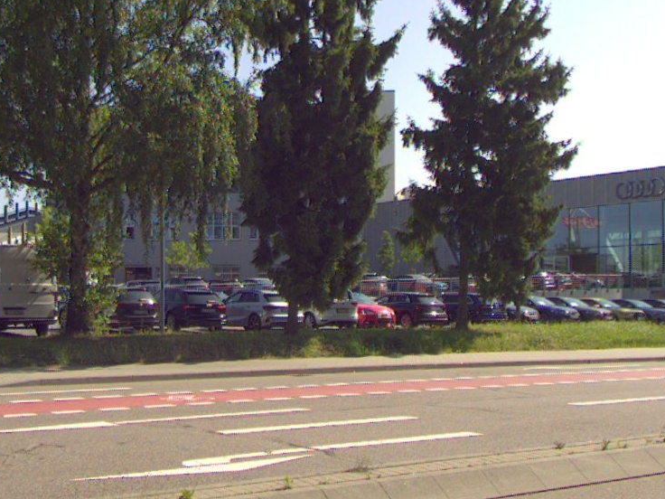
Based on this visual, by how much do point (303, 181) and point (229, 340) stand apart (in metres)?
4.72

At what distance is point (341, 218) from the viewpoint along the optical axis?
25.9 meters

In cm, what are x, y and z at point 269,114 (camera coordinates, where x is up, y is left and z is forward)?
(336, 167, 2327)

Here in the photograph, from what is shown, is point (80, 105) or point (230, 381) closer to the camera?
point (230, 381)

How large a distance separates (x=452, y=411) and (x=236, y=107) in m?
12.4

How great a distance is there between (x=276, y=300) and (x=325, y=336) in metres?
4.32

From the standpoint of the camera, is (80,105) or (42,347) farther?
(80,105)

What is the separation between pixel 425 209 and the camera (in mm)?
31205

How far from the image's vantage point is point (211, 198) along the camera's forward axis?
2249 centimetres

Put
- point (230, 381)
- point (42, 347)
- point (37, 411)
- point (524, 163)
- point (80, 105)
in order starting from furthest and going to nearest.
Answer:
point (524, 163)
point (80, 105)
point (42, 347)
point (230, 381)
point (37, 411)

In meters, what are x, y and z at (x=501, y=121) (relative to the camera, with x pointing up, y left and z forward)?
(4.04, -5.42, 31.15)

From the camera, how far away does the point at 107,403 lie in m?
11.8

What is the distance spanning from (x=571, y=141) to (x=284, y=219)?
10757 millimetres

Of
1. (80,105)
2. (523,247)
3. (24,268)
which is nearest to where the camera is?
(80,105)

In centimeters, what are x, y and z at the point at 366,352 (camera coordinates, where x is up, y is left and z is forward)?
(-256, -80, 2346)

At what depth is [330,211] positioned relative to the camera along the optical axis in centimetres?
2662

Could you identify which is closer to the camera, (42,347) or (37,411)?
(37,411)

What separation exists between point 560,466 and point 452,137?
24.0m

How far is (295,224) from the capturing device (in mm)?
24284

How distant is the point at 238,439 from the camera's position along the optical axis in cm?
842

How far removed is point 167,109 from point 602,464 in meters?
14.7

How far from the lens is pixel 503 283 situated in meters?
31.2

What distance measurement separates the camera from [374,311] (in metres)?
33.4
